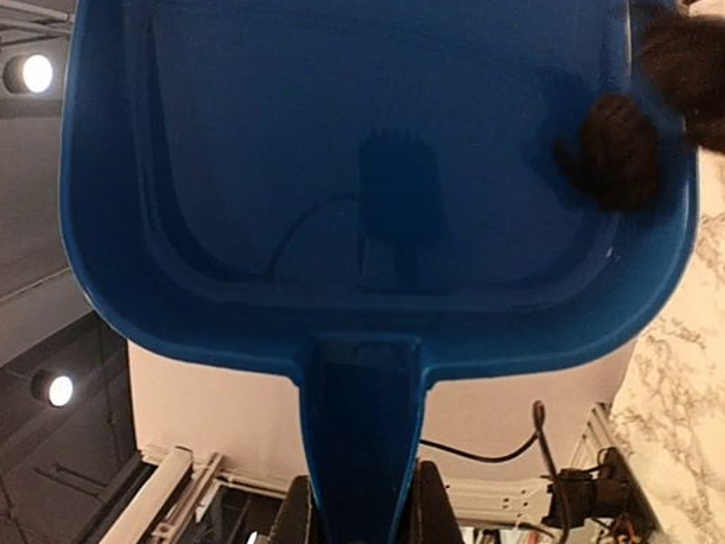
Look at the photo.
Q: does the camera sit more than 5 centimetres from the dustpan at (x=364, y=129)
A: yep
Q: Estimate depth: point (x=565, y=437). In cm, please. Just the number.
A: 86.2
Q: Give me the direct distance from the dustpan at (x=364, y=129) to point (x=17, y=159). In cm, please. Just the number.
A: 287.3
Q: How much distance separates the camera from point (x=668, y=543) (cm)? Just the number.
A: 46.6
Q: Any idea how far point (x=282, y=276) is from point (x=565, y=437) (cm)? Just the number.
A: 93.1
Q: From this vantage point, how far off is point (x=294, y=491) (cm)? Just the number.
A: 8.4
